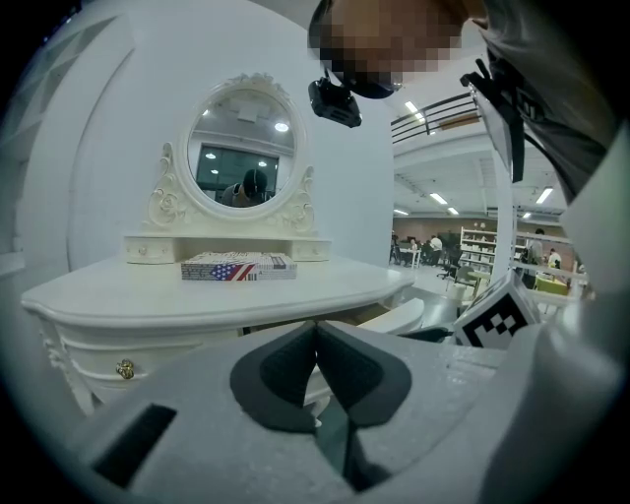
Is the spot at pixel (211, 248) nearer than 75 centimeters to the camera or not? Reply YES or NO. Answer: YES
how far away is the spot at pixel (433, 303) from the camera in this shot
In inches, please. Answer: 80.6 inches
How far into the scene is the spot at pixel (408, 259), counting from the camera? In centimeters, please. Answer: 462.3 centimeters
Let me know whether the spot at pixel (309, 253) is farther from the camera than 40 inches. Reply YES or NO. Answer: NO
